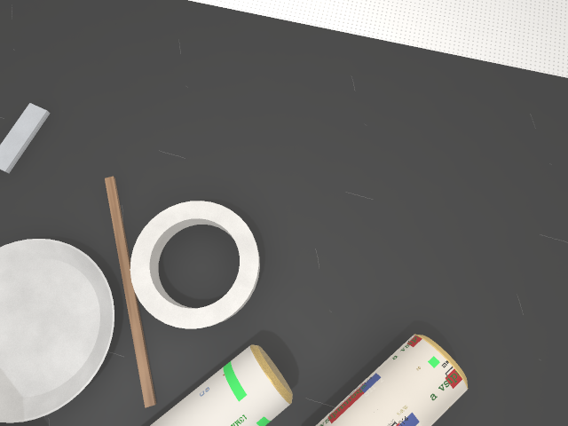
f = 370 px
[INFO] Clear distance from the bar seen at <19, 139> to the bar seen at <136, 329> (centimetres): 8.7 centimeters
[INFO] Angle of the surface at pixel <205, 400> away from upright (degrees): 50°
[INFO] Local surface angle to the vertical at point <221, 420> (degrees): 90°
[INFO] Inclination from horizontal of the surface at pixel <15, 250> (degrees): 35°
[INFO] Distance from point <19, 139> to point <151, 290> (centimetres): 20.4 centimeters
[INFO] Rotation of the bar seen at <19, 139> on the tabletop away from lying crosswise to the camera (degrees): 65°
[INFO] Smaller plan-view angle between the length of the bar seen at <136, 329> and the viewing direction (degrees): 20°
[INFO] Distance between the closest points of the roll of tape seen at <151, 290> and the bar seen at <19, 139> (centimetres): 15.2 centimeters
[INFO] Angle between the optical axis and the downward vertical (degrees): 14°
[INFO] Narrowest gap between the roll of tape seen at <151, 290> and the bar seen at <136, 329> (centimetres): 0.6 centimeters
